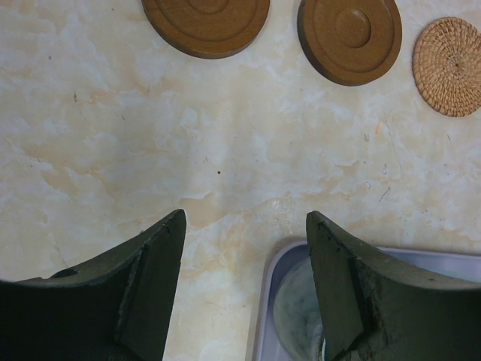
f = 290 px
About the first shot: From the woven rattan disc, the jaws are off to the left as seen in the photo.
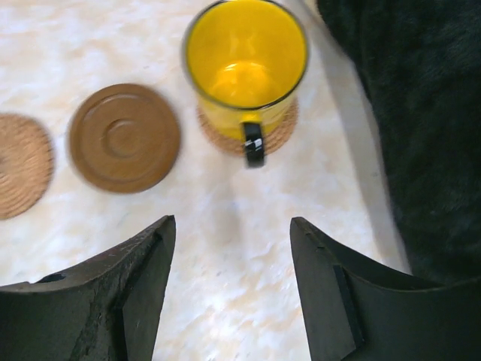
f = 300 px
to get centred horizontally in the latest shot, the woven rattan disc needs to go right.
